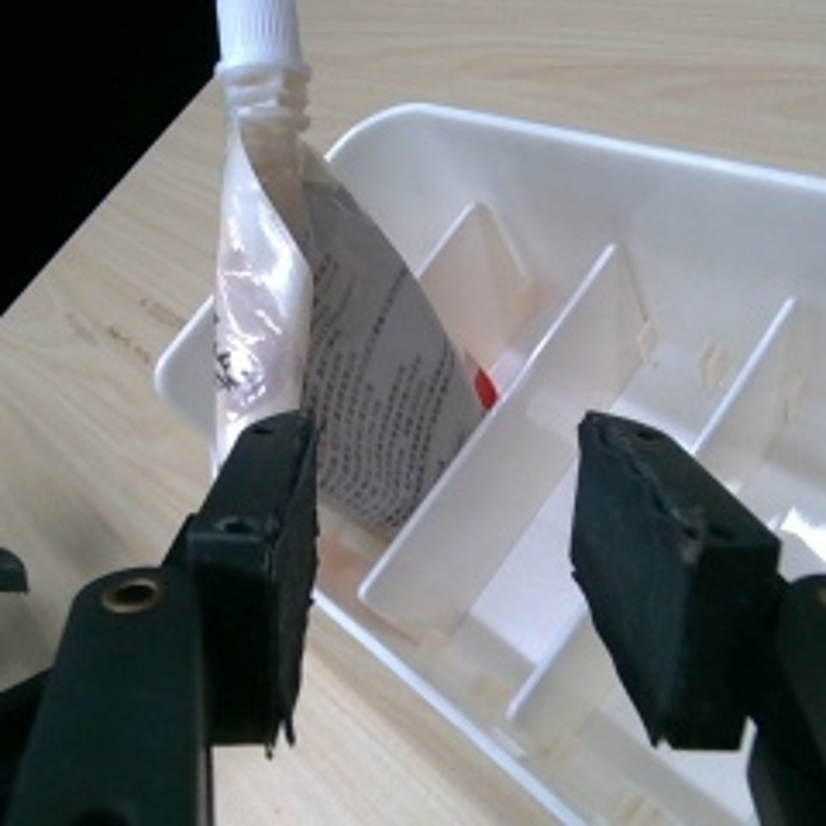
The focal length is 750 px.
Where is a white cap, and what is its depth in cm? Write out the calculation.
Location: (270, 43)
Edges: (221, 36), (297, 36)
Apparent size = 297 − 221 = 76 px
Physical size ≈ 1.5 cm
Depth = focal length × physical size ÷ apparent size = 750 × 1.5 ÷ 76 = 14.8 cm
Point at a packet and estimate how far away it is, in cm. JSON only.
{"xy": [332, 342], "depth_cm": 18.5}
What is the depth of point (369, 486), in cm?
18.8
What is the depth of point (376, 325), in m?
0.198
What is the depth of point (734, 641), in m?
0.072
